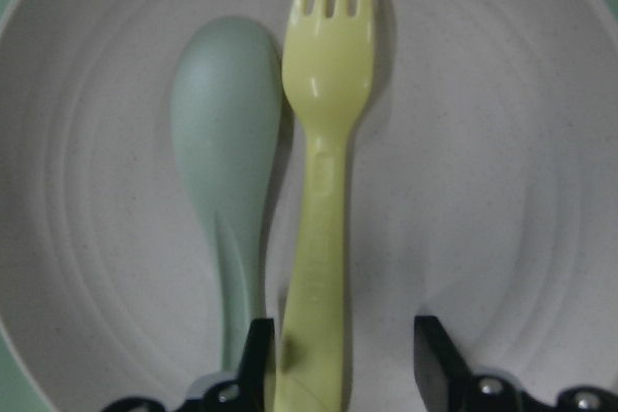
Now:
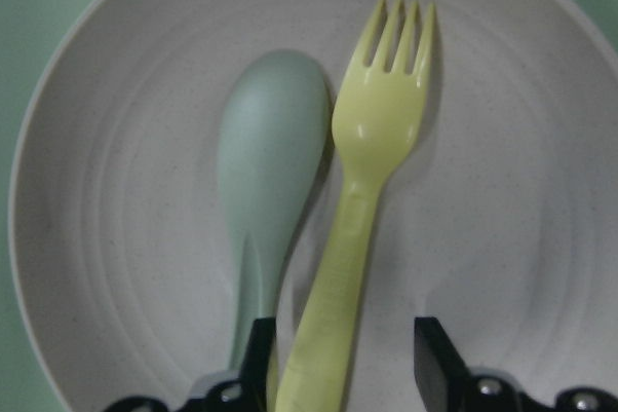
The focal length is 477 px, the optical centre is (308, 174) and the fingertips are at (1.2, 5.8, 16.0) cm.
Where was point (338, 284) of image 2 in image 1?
[319, 249]
